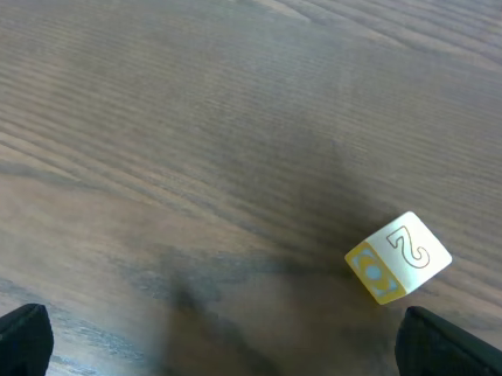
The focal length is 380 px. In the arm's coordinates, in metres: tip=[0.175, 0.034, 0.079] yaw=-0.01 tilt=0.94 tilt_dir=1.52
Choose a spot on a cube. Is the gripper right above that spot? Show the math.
Cube: at (401, 256)
Spot straight below the gripper: (206, 355)
Gap right in the picture: about 0.087 m
Gap up in the picture: about 0.040 m
Picture right, in the arm's axes = (cos(yaw), sin(yaw)) = (cos(-0.01), sin(-0.01)) = (1.000, -0.010)
Picture up, in the arm's axes = (-sin(yaw), cos(yaw)) = (0.010, 1.000)
Move = gap right * picture right + gap up * picture up = 0.087 * (1.000, -0.010) + 0.040 * (0.010, 1.000) = (0.087, 0.039) m
New position = tip + move = (0.175, 0.034) + (0.087, 0.039) = (0.262, 0.073) m
Length of the move = sqrt(0.087^2 + 0.039^2) = 0.095 m
Lined up (within 0.02 m)? 0.095 >= 0.02, so no
